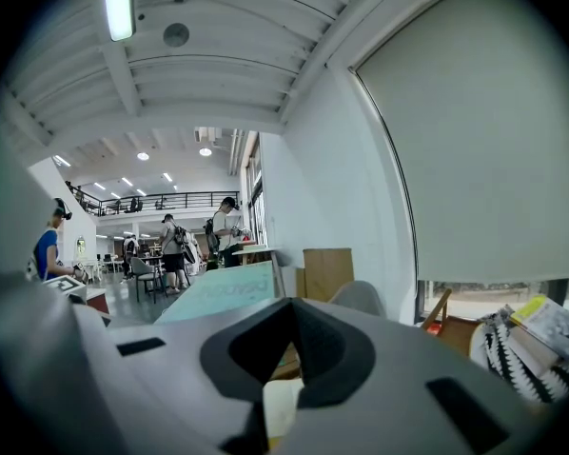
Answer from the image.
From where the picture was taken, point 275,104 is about 165 cm away.
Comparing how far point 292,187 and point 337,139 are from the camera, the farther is point 292,187.
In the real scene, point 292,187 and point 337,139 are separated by 85 cm, point to point.
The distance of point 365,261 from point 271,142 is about 244 cm.
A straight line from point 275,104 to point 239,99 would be 50 cm long.
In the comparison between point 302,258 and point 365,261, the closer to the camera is point 365,261.
